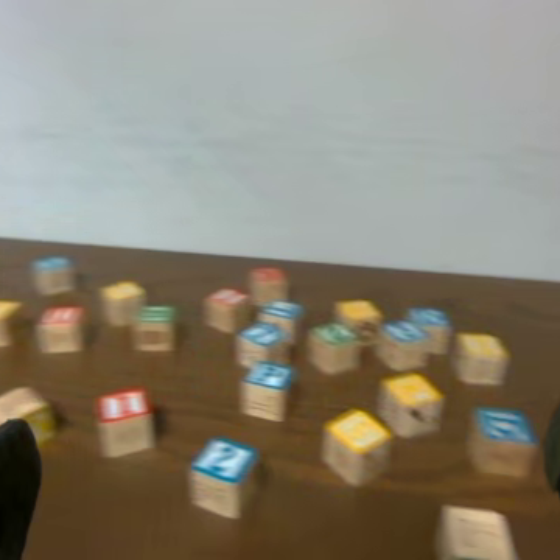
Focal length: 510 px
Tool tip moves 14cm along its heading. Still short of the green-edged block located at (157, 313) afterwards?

yep

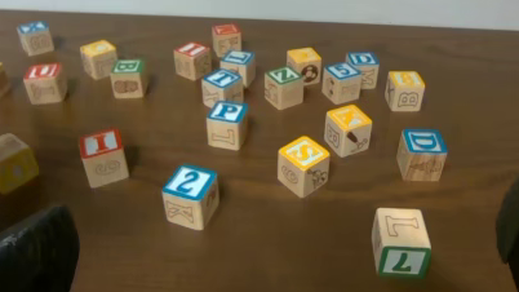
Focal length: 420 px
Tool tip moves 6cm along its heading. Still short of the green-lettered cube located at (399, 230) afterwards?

yep

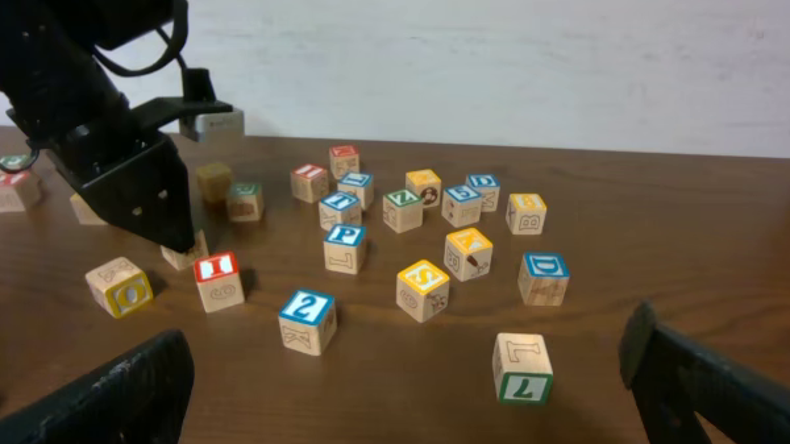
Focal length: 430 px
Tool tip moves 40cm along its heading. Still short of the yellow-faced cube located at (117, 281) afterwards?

nope

